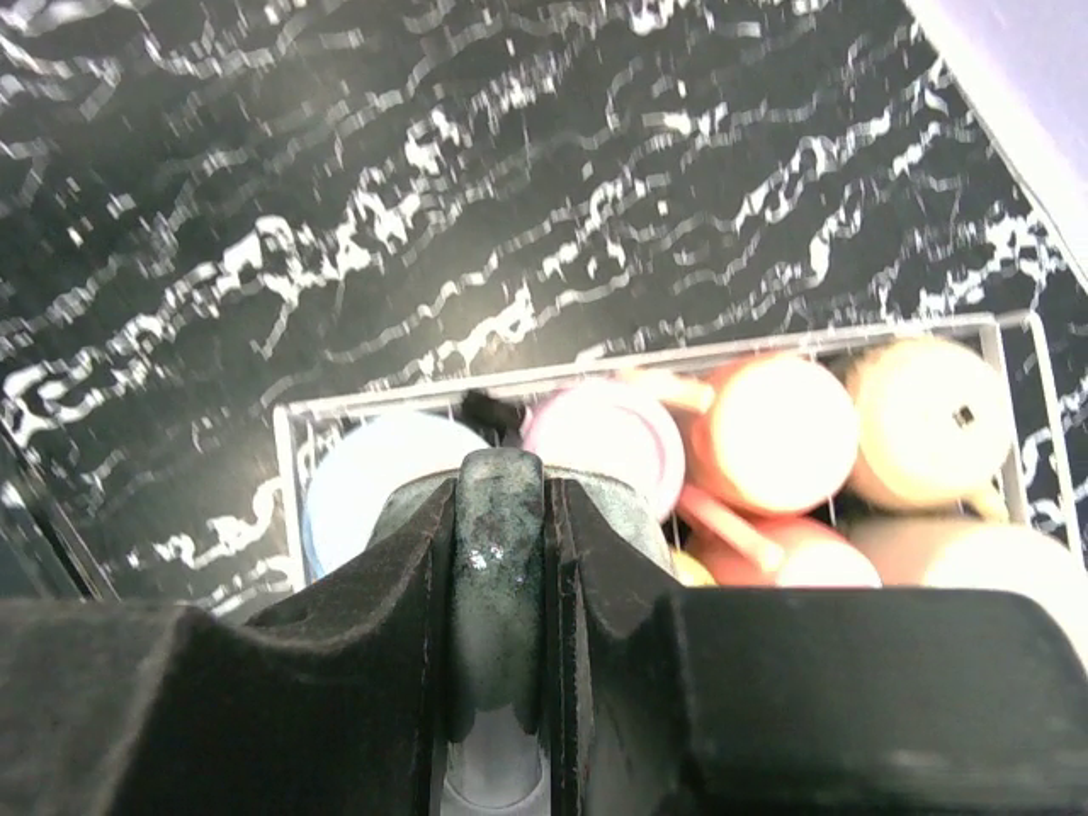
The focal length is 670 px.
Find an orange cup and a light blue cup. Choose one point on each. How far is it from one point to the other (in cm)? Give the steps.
Orange cup: at (772, 420), depth ≈ 33.4 cm
Light blue cup: at (405, 446), depth ≈ 31.7 cm
Difference in the image plane ≈ 18.0 cm
Depth difference = 33.4 - 31.7 = 1.7 cm
Straight-line distance = √(difference in the image plane² + depth difference²) = √(18.0² + 1.7²) = 18.1 cm
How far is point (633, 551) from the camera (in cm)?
9.8
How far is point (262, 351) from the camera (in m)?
0.437
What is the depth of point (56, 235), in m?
0.426
